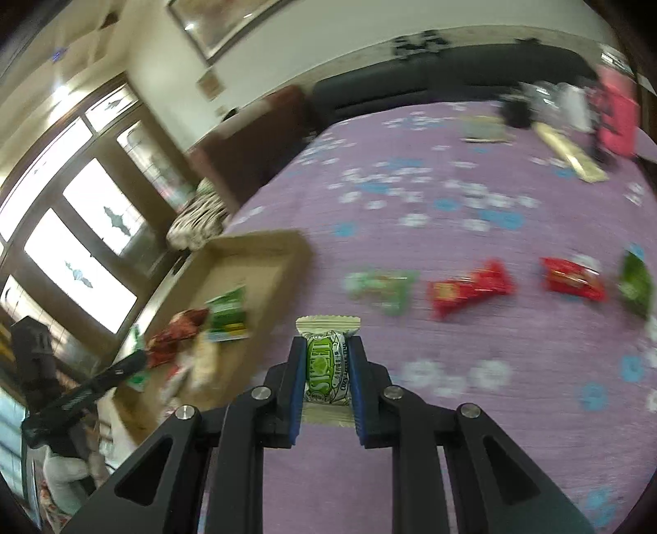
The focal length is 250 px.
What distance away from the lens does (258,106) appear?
1272mm

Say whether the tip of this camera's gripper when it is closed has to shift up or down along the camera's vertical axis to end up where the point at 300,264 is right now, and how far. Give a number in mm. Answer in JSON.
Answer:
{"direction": "up", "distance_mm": 51}

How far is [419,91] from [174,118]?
2.853 m

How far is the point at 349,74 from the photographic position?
46.02 inches

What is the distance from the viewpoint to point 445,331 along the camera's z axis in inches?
6.77

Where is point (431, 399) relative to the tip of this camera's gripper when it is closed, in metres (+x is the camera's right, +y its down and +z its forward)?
(0.069, 0.045, 0.016)

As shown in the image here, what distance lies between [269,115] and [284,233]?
4.760 feet

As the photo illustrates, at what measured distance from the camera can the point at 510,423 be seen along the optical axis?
4.24 inches

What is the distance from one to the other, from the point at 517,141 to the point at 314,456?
47.1 centimetres

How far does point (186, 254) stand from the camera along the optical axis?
2.613 meters

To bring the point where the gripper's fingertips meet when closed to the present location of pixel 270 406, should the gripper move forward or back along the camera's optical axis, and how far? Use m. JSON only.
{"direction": "back", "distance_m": 0.057}

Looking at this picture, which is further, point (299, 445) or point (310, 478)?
point (299, 445)

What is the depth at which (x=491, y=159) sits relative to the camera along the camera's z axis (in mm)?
263

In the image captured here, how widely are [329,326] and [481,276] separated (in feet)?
0.417

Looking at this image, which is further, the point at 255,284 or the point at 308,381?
the point at 255,284

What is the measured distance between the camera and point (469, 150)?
0.973 feet

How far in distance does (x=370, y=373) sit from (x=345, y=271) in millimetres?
175

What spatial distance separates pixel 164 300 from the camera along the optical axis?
0.320 meters

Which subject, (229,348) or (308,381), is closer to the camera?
(308,381)

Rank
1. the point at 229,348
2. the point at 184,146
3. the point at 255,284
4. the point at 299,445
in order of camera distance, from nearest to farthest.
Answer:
the point at 299,445 < the point at 229,348 < the point at 255,284 < the point at 184,146

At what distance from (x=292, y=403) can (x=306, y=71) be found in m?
2.015

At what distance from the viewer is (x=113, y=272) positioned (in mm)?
2099

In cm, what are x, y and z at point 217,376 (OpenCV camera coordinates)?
(-11.1, 9.9, 22.4)

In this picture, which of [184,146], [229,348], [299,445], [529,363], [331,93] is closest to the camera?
[529,363]

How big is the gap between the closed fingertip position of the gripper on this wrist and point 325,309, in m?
0.109

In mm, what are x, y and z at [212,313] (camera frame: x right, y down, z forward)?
(-125, 38, 251)

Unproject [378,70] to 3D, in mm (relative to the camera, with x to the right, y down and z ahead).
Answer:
(285, -1174, 1046)
